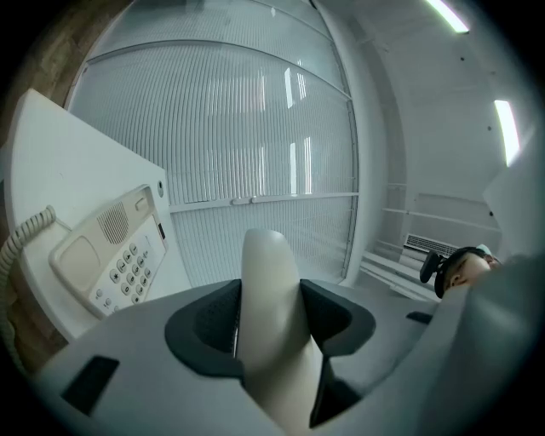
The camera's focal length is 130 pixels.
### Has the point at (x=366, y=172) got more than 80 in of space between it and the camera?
No.

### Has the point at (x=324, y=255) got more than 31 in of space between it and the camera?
Yes.

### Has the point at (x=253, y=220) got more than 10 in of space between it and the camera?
Yes.

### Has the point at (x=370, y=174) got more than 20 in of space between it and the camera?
Yes.

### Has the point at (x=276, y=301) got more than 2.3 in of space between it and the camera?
Yes.

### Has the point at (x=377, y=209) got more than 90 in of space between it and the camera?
No.

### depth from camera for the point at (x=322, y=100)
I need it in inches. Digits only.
33.6

